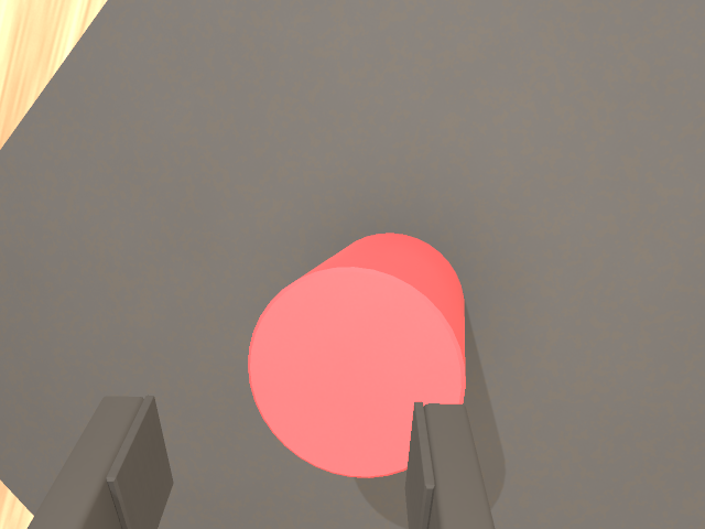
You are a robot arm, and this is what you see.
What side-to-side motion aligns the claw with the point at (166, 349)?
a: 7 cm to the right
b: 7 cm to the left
b

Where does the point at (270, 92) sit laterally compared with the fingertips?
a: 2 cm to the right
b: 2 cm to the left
b

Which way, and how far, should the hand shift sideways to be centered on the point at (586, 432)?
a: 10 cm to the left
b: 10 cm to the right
b

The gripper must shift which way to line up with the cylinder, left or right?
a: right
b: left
a

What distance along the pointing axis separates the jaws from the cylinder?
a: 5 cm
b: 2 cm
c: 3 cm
c

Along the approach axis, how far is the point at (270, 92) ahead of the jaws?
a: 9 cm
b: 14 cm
b

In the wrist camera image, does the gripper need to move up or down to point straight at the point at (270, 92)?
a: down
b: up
b

